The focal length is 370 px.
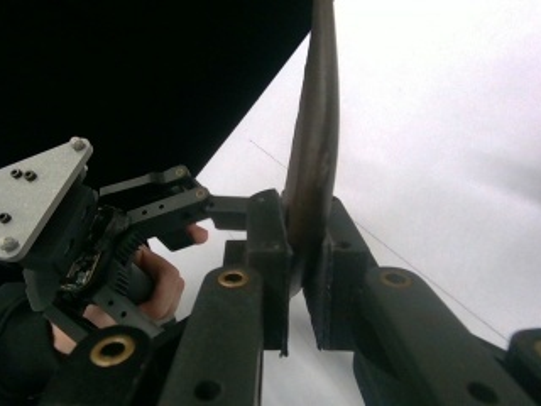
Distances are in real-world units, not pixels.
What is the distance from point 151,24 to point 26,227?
953 millimetres

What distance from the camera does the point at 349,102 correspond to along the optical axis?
1.214 ft

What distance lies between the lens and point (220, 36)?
3.495ft

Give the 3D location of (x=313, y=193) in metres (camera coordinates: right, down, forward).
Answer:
(0.009, -0.002, 0.079)

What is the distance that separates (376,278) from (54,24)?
3.412 feet

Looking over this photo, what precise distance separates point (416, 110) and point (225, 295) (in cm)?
29.1

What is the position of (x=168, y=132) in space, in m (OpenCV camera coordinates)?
(-0.306, -0.210, 1.087)

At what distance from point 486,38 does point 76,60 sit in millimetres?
917

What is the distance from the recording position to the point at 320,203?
8.0 cm

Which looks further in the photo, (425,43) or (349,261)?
(425,43)

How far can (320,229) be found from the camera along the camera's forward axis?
8.2 centimetres

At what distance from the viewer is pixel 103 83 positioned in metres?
0.95

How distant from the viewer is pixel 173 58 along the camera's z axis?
1.01 meters

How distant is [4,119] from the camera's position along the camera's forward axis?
865 millimetres

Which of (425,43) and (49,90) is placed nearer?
(425,43)

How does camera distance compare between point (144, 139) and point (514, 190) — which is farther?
point (144, 139)

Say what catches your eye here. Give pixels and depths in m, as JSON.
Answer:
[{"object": "dark slotted spatula", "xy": [315, 134], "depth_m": 0.075}]

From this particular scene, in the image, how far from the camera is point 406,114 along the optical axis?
1.029ft
